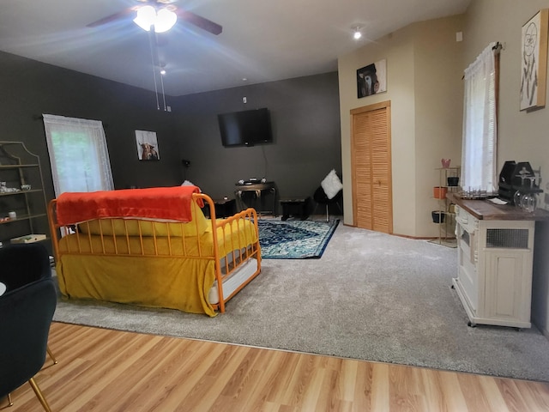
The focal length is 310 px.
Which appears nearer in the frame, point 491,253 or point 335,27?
point 491,253

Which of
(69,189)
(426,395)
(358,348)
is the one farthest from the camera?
(69,189)

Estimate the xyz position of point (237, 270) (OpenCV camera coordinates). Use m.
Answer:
(-0.36, 0.63, 3.00)

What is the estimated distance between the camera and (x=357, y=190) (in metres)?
5.26

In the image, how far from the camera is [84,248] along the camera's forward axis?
9.66 ft

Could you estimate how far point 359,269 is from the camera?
341 centimetres

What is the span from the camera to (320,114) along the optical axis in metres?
6.30

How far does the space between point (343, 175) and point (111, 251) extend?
3886 mm

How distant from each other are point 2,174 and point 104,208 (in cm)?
232

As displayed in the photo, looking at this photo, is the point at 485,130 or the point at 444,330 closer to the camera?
the point at 444,330

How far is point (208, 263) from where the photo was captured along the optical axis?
99.0 inches

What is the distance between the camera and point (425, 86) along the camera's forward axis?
4141 millimetres

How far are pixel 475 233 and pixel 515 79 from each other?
1389mm

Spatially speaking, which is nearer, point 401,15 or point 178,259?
point 178,259

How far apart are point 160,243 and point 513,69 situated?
3285mm

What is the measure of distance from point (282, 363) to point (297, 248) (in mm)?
2379

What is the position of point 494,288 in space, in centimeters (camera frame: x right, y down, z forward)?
(148, 56, 207)

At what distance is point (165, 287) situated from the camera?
8.77 ft

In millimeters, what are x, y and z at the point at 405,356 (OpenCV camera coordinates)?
(815, 938, 1919)

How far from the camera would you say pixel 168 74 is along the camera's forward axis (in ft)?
18.3

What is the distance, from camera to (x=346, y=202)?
5492mm

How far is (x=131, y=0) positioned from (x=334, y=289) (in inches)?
134

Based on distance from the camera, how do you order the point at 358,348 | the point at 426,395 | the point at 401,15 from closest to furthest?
1. the point at 426,395
2. the point at 358,348
3. the point at 401,15
